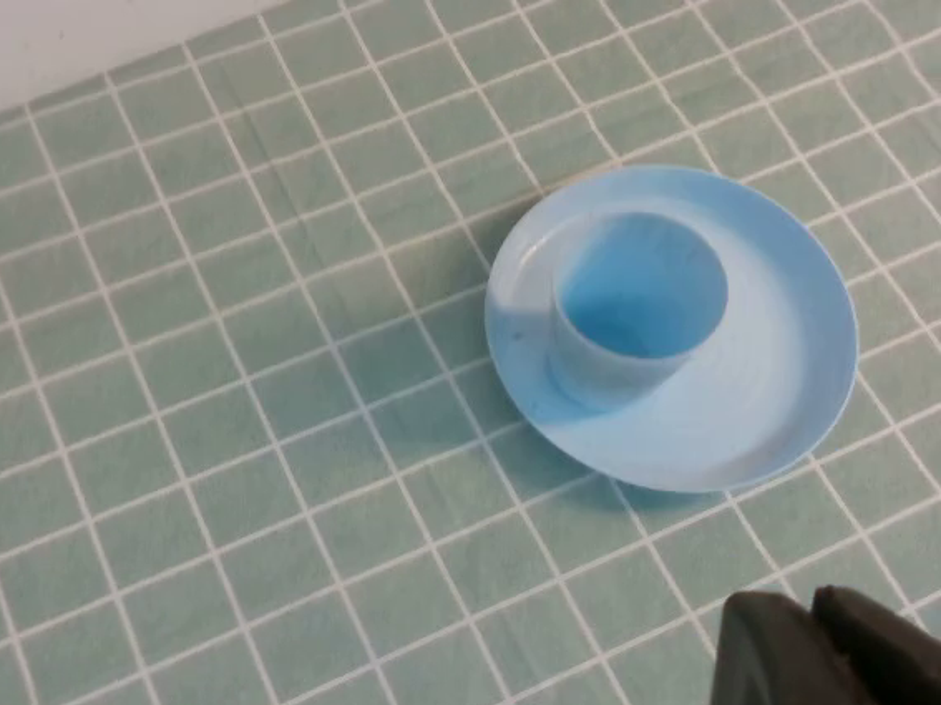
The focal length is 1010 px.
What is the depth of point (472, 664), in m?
0.466
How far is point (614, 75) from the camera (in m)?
0.603
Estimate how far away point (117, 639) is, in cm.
47.1
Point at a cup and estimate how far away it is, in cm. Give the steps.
Pixel: (639, 291)
Endpoints: (554, 377), (697, 234)
Size in pixels = √((697 − 554)² + (377 − 234)²) = 202 px
Physical size ≈ 9.5 cm
Distance = focal length × physical size ÷ size in pixels = 1010 × 9.5 ÷ 202 = 47.5 cm
